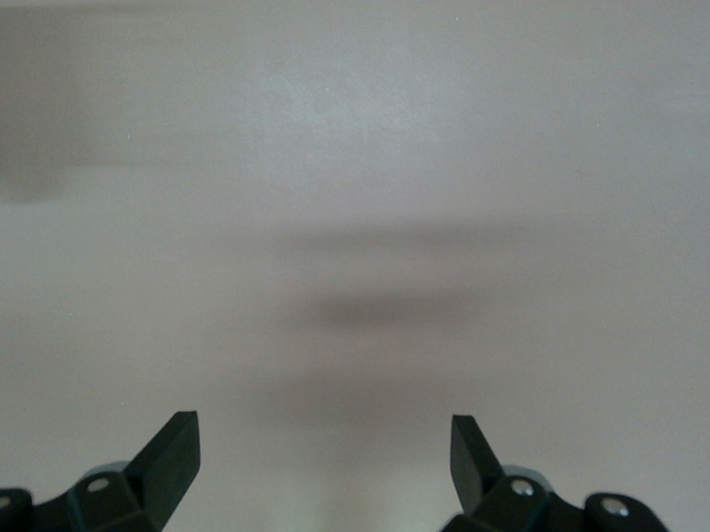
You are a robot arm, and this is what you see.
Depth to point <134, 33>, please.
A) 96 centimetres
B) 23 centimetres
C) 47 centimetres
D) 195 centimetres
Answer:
C
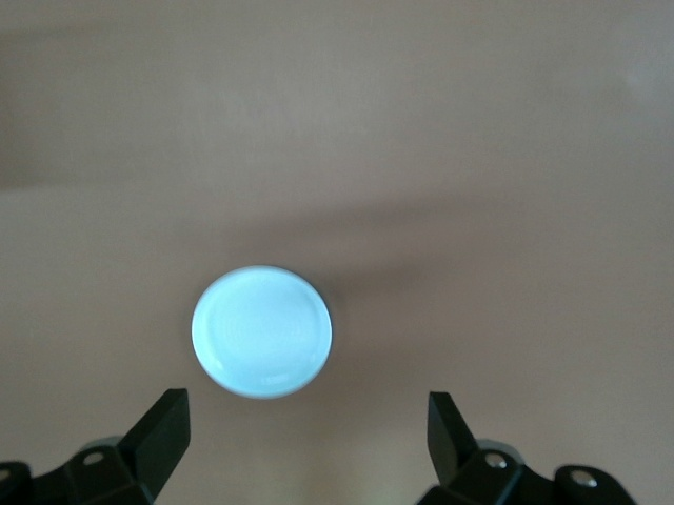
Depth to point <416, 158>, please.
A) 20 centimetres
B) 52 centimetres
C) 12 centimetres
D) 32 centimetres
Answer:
B
